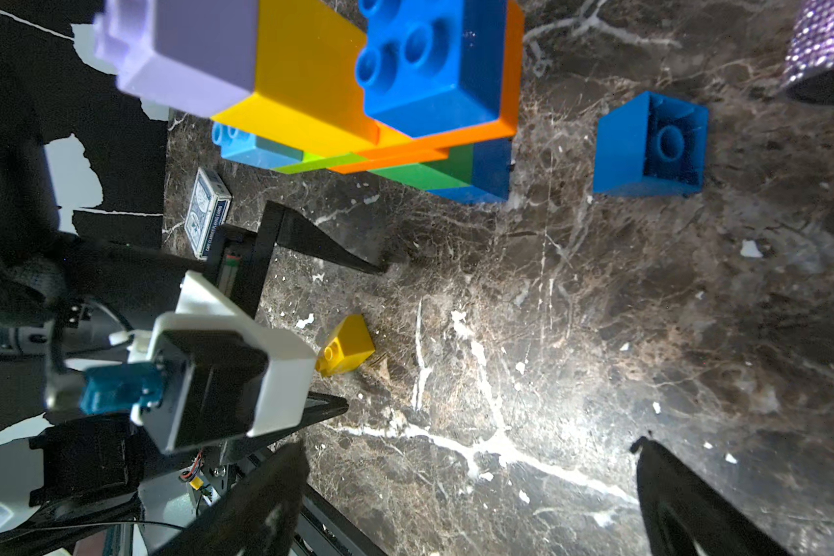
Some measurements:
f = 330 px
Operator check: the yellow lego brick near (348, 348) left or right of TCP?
left
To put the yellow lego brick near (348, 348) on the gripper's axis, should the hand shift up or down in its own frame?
down
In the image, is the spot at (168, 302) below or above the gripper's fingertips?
above
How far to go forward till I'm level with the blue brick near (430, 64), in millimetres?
19 mm
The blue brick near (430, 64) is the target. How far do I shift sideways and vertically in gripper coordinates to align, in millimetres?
9 mm to the left, then 93 mm up
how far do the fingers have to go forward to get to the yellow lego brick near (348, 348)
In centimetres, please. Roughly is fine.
13 cm
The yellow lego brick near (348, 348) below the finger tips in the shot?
no
